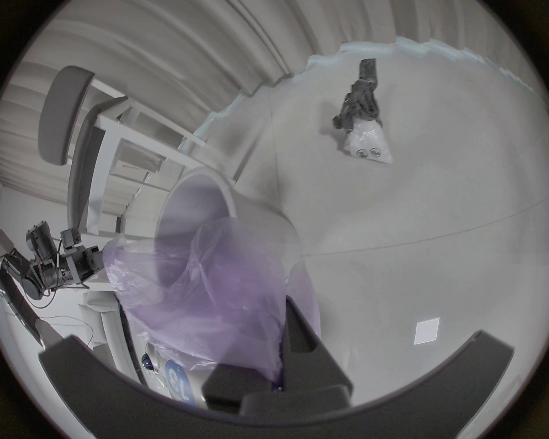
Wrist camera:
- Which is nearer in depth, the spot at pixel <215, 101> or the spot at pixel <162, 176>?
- The spot at pixel <215, 101> is closer.
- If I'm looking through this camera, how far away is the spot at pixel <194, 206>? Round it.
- I'd say 11 in.
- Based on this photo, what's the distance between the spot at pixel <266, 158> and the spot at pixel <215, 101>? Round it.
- 18 in or so.
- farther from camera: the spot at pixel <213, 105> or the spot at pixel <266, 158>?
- The spot at pixel <213, 105> is deeper.
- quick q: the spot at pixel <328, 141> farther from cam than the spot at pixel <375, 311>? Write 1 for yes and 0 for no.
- 1
